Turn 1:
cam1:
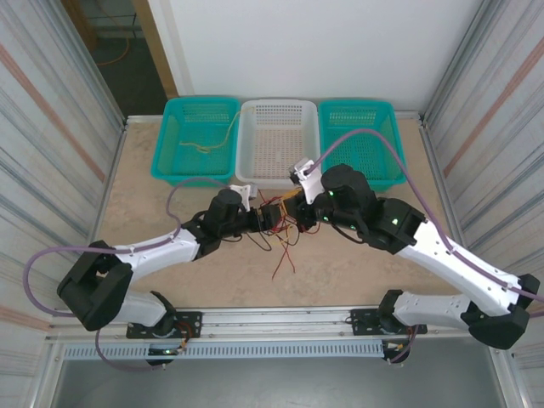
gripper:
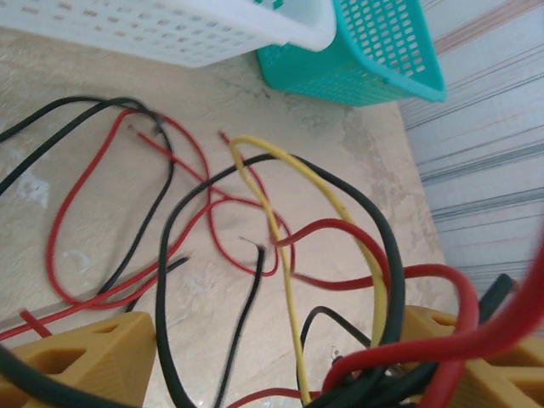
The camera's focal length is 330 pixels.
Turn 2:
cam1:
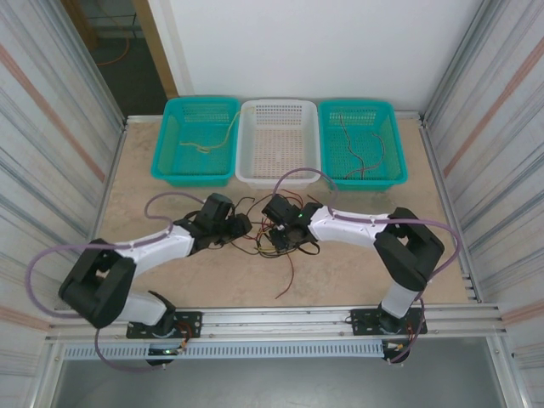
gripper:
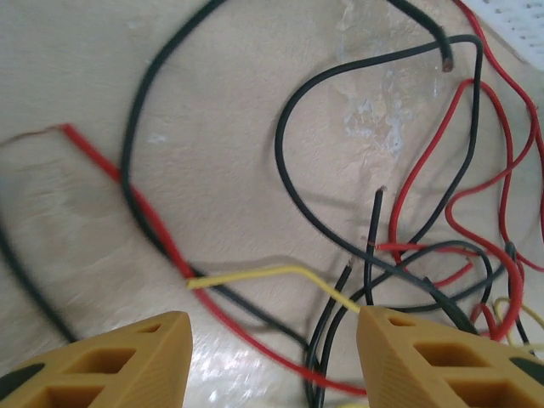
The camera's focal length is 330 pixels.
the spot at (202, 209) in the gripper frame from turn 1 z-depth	23.2 cm.
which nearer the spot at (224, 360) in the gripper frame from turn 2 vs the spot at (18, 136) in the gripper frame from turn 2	The spot at (18, 136) in the gripper frame from turn 2.
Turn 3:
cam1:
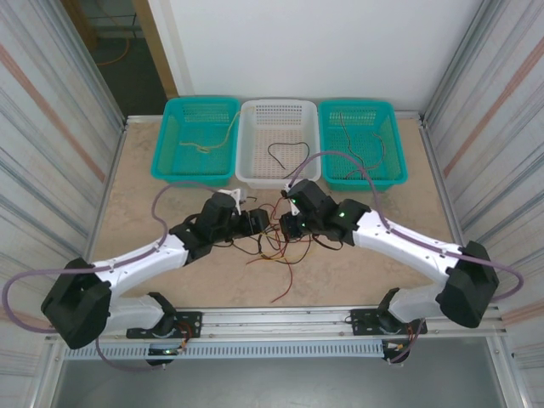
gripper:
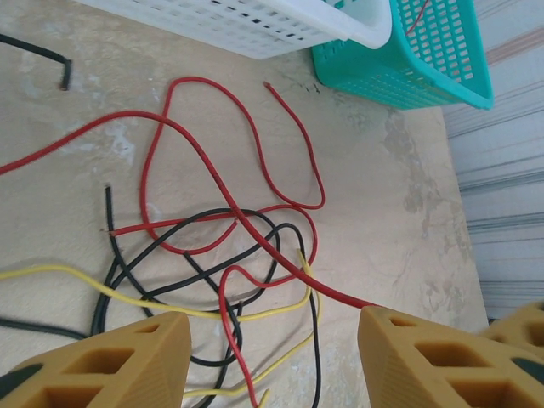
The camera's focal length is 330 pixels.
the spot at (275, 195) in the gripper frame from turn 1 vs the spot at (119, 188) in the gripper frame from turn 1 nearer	The spot at (119, 188) in the gripper frame from turn 1.
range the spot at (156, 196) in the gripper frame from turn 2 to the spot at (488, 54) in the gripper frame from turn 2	21.5 cm.
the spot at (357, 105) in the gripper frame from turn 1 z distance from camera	44.2 cm.
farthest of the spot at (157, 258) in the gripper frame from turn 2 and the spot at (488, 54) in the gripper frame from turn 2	The spot at (488, 54) in the gripper frame from turn 2.
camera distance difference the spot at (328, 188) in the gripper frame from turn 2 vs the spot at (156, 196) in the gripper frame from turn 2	3.7 cm.
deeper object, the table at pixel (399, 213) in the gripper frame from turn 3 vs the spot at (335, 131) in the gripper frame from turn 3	The table at pixel (399, 213) in the gripper frame from turn 3.
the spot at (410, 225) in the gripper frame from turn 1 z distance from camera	49.7 cm.
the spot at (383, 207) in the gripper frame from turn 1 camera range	44.7 cm.
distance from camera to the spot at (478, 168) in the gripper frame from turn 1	58.4 cm.
